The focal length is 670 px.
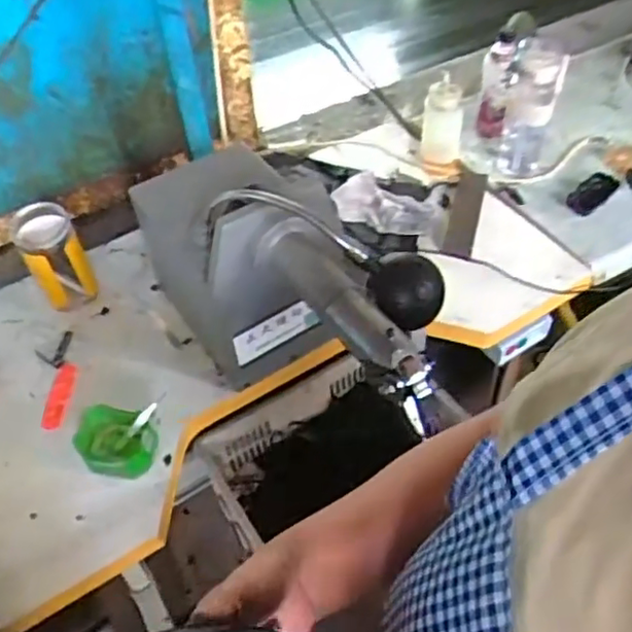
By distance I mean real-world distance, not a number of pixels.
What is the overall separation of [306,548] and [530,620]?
0.23 metres

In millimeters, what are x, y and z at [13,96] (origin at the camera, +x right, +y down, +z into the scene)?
(-531, -387, 1178)

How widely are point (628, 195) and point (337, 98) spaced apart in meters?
1.13

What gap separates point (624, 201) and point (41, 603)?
3.618 feet

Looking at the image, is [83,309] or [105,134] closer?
[83,309]

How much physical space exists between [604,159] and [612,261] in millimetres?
269

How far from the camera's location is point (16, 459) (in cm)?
94.3

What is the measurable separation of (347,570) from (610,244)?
0.85m

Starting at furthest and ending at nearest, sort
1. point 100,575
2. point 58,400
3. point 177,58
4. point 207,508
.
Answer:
point 207,508 → point 177,58 → point 58,400 → point 100,575

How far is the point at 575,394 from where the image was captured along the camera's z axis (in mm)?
318

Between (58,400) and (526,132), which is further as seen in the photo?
(526,132)

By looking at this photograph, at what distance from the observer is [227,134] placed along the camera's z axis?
4.484ft

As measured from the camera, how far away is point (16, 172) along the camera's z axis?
50.98 inches

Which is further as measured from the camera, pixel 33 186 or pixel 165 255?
pixel 33 186

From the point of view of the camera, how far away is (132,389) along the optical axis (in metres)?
1.01

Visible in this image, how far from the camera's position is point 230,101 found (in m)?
1.32

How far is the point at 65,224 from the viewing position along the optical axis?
3.395 feet

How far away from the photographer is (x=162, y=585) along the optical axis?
1.68 m

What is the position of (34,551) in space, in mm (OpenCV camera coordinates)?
(-362, 302, 861)

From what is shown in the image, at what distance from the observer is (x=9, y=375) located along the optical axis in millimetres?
1045

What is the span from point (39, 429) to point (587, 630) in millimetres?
878

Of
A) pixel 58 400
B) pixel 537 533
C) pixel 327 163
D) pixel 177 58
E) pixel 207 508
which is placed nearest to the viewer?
pixel 537 533

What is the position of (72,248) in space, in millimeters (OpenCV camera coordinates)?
(-373, -103, 1026)
